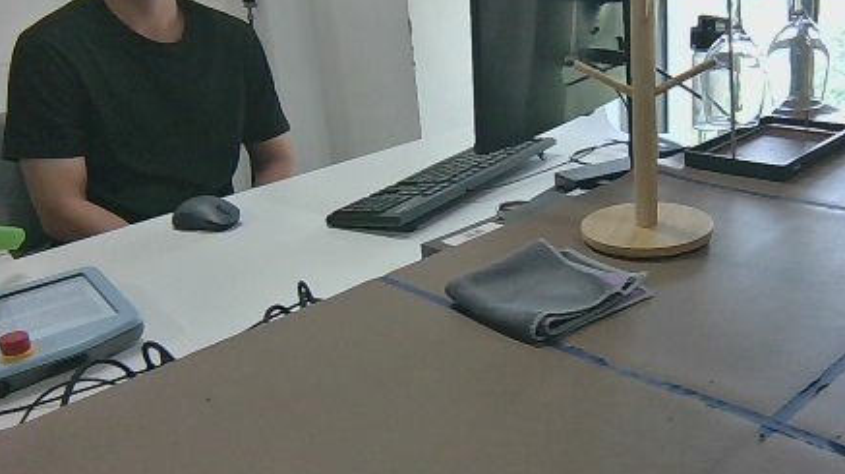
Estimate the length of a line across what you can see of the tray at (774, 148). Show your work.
Actual size ≈ 19.2 cm
Edge pixels: (689, 148), (844, 148)
Size in the image = 844 − 689 = 155 px
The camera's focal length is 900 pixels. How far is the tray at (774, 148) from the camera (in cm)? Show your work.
Depth = focal length × actual size / size in the image = 900 × 19.2 / 155 = 111.5 cm
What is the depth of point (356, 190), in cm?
146.9
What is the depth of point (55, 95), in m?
1.511
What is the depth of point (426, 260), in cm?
86.7
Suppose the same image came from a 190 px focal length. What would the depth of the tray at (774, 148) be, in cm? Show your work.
Depth = focal length × actual size / size in the image = 190 × 19.2 / 155 = 23.5 cm
